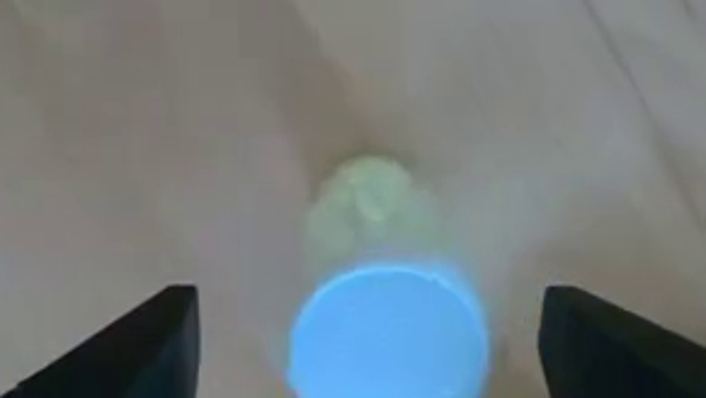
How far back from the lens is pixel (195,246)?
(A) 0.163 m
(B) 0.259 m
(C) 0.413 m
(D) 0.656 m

(A) 0.163 m

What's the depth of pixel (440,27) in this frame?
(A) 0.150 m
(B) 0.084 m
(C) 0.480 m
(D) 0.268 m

(A) 0.150 m

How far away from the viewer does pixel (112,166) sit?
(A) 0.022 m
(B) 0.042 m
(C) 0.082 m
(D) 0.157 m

(D) 0.157 m

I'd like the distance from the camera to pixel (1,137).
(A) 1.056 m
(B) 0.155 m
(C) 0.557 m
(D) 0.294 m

(B) 0.155 m

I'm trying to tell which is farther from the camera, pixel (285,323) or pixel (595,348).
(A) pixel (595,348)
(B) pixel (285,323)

(B) pixel (285,323)

